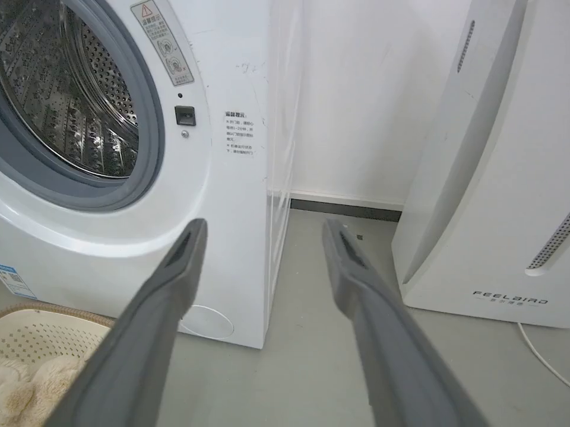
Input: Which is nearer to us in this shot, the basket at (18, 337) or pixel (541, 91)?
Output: The nearer one is pixel (541, 91).
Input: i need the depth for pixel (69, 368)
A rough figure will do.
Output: I'd say 17 inches.
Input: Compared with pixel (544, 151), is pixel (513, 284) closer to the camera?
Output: No
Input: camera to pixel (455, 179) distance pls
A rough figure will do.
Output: Estimated at 21 inches.
